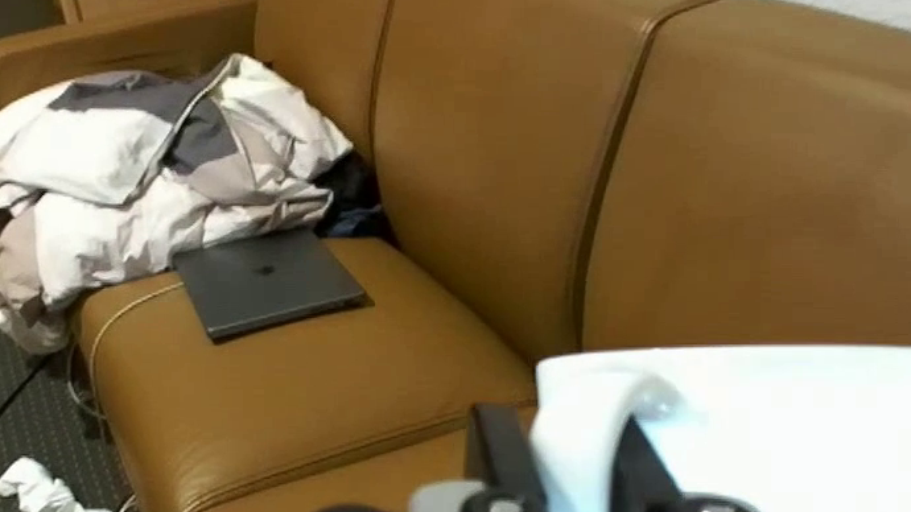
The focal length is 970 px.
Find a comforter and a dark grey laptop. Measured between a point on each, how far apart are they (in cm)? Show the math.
Comforter: at (141, 172), depth ≈ 154.6 cm
Dark grey laptop: at (268, 283), depth ≈ 141.0 cm
Gap in the image plane ≈ 28.8 cm
Depth gap = 154.6 - 141.0 = 13.6 cm
Distance = sqrt(gap in the image plane^2 + depth gap^2) = sqrt(28.8^2 + 13.6^2) = 31.8 cm
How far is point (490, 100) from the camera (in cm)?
125.8
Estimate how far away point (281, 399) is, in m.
1.206
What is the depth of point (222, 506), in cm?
108.5
